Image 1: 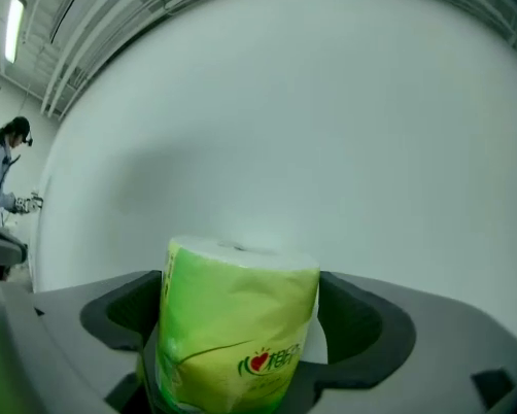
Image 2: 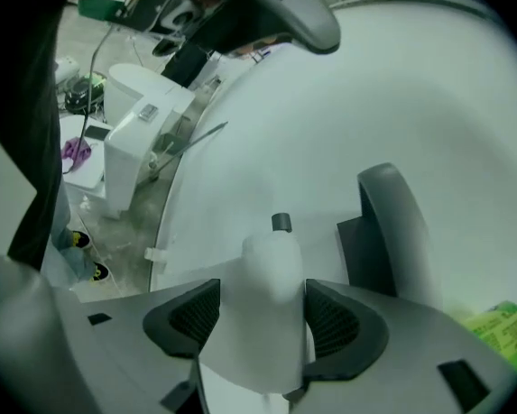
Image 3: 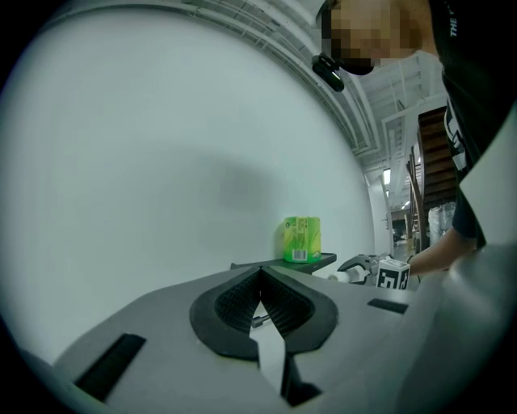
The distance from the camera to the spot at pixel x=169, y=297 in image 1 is 0.05 metres.
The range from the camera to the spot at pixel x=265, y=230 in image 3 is 0.28 metres.
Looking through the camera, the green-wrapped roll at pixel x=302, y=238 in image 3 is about 0.26 metres away.
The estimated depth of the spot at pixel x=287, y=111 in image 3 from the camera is 0.49 metres.
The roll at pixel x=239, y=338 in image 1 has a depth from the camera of 0.05 metres.
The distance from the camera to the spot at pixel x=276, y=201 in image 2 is 0.23 metres.
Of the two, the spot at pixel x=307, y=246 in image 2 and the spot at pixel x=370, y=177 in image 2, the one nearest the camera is the spot at pixel x=370, y=177 in image 2.
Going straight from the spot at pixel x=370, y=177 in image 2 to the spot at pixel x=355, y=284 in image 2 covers 0.12 metres.
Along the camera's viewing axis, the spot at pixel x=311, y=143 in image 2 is 0.22 metres out.
